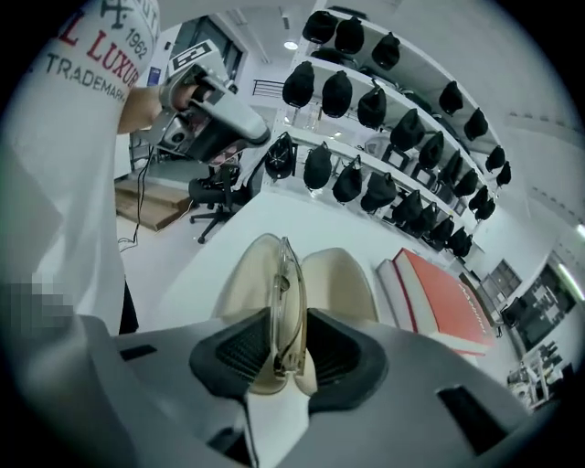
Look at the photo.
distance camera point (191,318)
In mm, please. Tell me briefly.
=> It's roughly 106 mm from the lens.
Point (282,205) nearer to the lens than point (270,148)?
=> yes
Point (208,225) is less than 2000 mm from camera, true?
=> yes
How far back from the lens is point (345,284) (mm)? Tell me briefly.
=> I'd say 149 mm.
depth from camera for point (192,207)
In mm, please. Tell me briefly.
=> Roughly 1454 mm.
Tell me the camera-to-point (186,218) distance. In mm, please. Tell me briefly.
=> Approximately 1316 mm.
